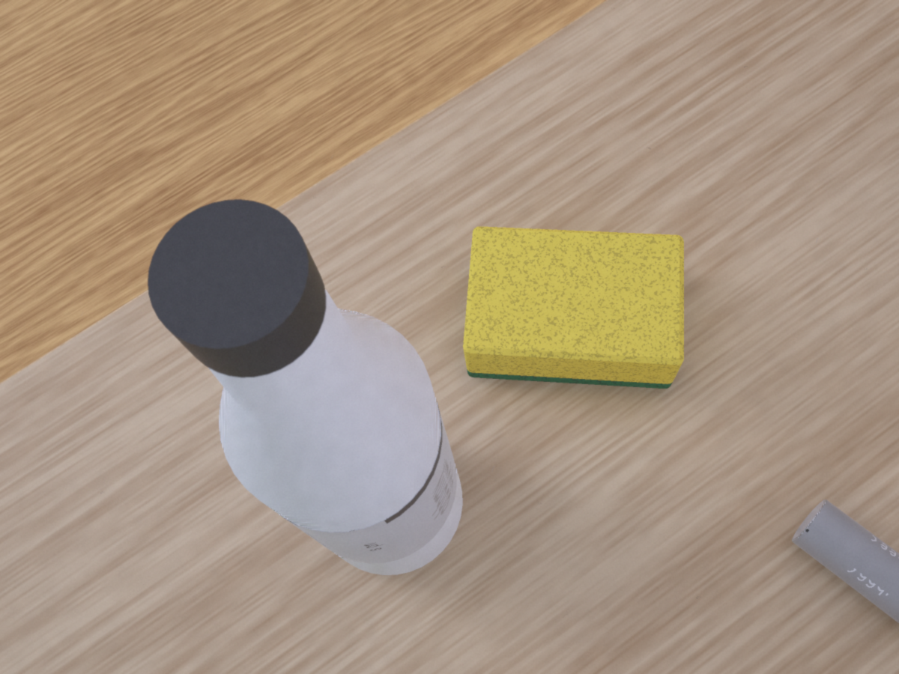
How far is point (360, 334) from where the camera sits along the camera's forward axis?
0.751ft

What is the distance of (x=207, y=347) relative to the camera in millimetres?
167

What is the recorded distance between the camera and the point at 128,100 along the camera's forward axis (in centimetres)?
119.7

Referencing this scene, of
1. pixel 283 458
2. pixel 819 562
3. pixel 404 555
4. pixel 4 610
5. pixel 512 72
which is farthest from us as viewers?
pixel 512 72

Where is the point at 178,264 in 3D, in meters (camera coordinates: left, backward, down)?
(0.050, -0.174, -0.013)

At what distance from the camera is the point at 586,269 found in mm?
381

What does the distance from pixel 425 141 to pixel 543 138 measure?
0.056 m

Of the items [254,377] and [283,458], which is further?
[283,458]

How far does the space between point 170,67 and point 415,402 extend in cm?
108.8

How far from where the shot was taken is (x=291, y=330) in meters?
0.173

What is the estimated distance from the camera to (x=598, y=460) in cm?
38.8

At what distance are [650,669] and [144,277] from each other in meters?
0.889

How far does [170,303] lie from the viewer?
171mm

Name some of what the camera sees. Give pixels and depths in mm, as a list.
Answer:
- bottle [309,389]: 200 mm

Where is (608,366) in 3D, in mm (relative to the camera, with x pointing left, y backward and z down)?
(-64, -375, 12)

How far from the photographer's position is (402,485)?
25.3 centimetres

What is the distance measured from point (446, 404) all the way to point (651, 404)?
8.6 centimetres

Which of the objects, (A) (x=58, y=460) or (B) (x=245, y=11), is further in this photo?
(B) (x=245, y=11)
